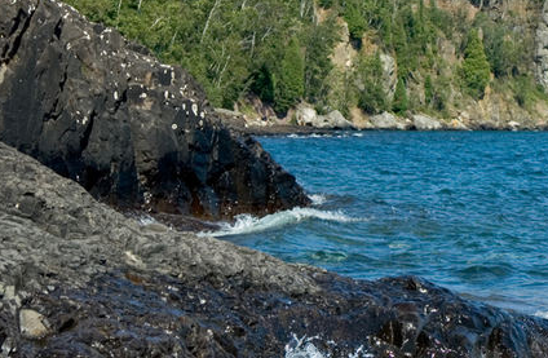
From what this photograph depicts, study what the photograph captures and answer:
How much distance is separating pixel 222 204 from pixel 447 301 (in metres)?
13.9

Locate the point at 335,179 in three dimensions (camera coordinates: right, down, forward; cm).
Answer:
(233, 0, 3728)

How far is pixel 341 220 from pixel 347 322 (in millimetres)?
14027

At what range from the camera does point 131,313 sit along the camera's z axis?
717 centimetres

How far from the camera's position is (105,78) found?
2111cm

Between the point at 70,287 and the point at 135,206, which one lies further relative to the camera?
the point at 135,206

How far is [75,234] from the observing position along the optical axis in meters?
8.77

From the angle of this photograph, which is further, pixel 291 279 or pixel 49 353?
pixel 291 279

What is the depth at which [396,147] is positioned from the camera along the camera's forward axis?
7166 cm

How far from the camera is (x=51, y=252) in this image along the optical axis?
7744 millimetres

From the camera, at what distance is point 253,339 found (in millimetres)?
8058

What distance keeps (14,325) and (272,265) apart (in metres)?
3.64

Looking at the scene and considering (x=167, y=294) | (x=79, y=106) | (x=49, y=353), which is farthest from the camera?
(x=79, y=106)

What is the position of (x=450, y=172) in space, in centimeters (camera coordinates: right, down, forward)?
(808, -29, 4457)

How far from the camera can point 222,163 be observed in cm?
2353

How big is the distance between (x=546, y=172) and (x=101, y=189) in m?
31.2

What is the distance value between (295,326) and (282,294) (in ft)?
1.88

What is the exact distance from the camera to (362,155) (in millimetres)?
57598

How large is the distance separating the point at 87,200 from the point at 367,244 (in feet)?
34.0

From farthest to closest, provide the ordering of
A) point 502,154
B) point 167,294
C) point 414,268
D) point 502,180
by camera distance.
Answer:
point 502,154
point 502,180
point 414,268
point 167,294

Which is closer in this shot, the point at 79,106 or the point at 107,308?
the point at 107,308

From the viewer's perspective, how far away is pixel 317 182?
34.7 metres

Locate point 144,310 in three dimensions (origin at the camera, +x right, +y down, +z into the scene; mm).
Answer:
(-943, 962, 7290)
